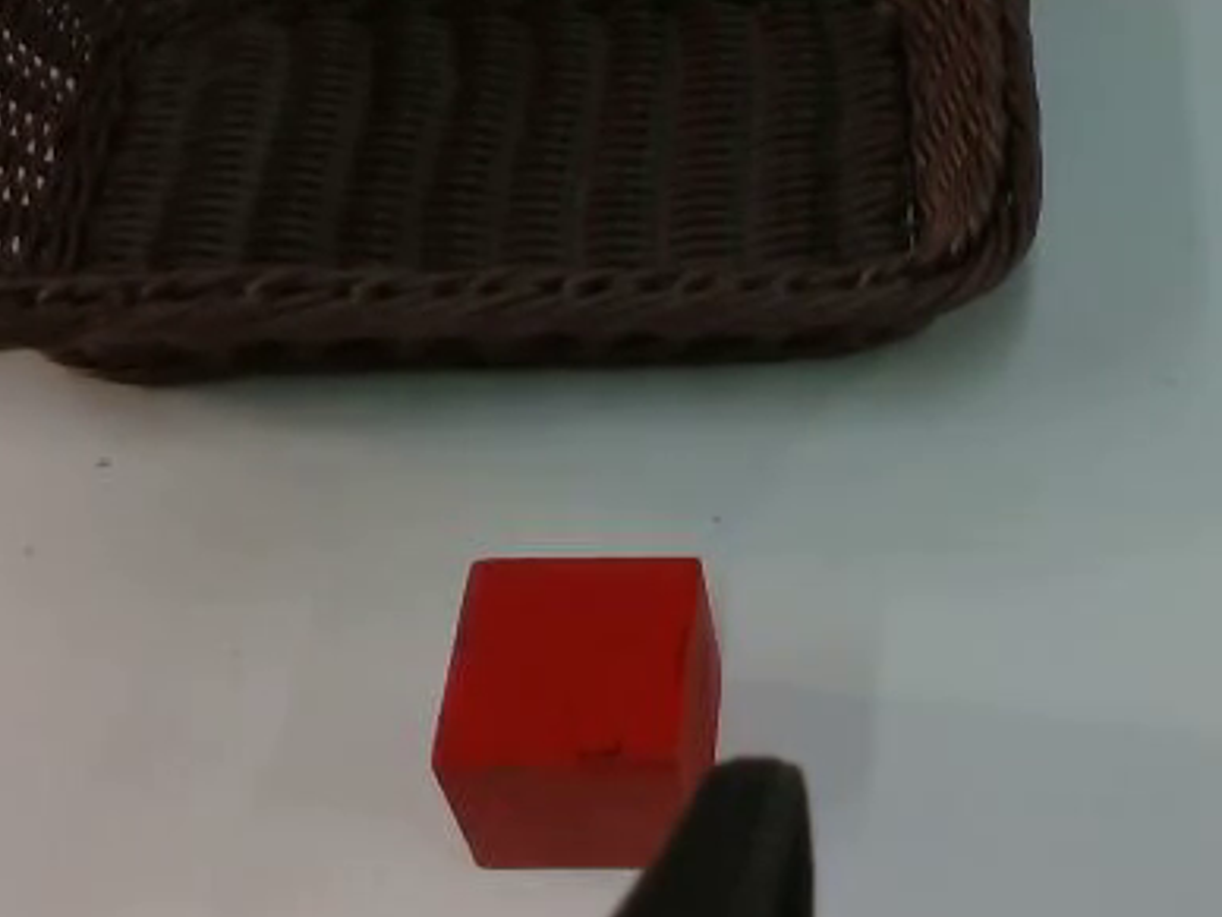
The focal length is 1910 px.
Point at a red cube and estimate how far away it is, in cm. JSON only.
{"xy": [587, 672], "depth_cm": 38.7}
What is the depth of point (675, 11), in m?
0.567
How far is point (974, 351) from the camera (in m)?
0.497
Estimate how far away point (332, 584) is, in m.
0.460
